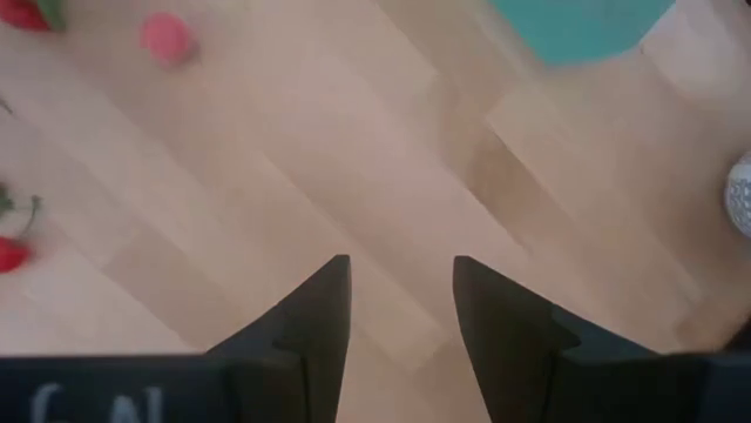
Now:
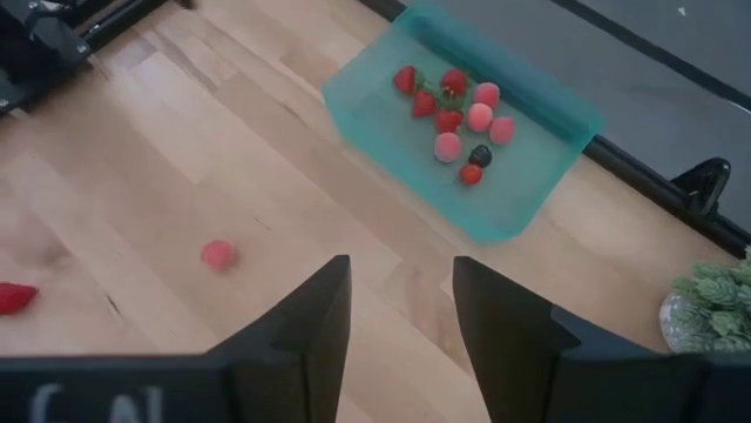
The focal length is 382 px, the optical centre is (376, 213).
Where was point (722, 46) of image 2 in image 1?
out of view
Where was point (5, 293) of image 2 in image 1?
out of view
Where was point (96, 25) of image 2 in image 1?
out of view
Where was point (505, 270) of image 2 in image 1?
[568, 104]
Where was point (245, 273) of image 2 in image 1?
[212, 73]
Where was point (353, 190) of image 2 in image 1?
out of view
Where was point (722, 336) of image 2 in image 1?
out of view
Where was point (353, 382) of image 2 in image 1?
[366, 229]
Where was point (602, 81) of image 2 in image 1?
out of view
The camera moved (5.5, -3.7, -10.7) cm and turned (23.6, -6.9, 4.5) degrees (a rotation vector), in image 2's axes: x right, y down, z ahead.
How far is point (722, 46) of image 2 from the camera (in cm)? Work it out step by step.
Match in image 1: out of view, so can't triangulate
Depth by eye: about 155.8 cm
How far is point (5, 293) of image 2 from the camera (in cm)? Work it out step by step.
Match in image 1: out of view, so can't triangulate
Depth by eye: about 37.7 cm
